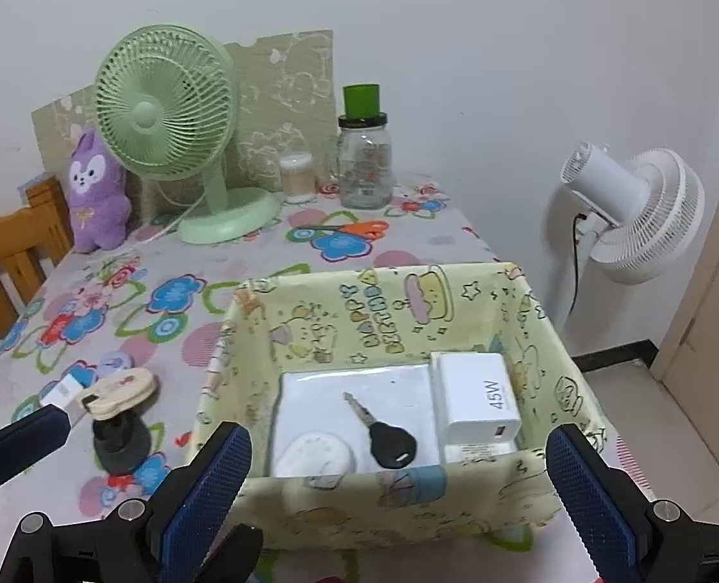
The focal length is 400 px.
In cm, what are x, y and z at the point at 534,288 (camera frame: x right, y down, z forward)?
(43.1, -1.1, 90.9)

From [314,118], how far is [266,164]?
119 millimetres

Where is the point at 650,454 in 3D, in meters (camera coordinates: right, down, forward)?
(0.885, 0.491, 0.894)

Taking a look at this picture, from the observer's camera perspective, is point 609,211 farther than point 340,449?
Yes

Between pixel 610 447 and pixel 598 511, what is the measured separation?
0.221 m

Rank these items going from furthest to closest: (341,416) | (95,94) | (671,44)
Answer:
1. (671,44)
2. (95,94)
3. (341,416)

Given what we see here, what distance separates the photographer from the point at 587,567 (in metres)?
0.166

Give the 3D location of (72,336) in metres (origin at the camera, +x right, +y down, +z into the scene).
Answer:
(-0.363, 0.048, 0.399)

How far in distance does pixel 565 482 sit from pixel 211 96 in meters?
0.484

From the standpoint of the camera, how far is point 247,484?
14.3 centimetres

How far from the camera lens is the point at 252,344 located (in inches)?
10.12

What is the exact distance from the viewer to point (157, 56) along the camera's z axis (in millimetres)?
359

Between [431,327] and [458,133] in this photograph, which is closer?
[431,327]

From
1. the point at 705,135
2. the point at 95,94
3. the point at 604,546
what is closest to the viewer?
the point at 604,546

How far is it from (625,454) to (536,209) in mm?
658

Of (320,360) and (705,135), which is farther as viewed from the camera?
(705,135)

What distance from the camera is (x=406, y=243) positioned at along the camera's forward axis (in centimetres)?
49.5

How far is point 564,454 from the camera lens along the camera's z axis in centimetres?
9.0

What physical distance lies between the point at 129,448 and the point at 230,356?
15.0 centimetres

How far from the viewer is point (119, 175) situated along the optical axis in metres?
0.566

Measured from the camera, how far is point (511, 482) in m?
0.147

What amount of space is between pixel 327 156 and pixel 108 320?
1.484 feet

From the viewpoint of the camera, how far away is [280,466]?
0.227m
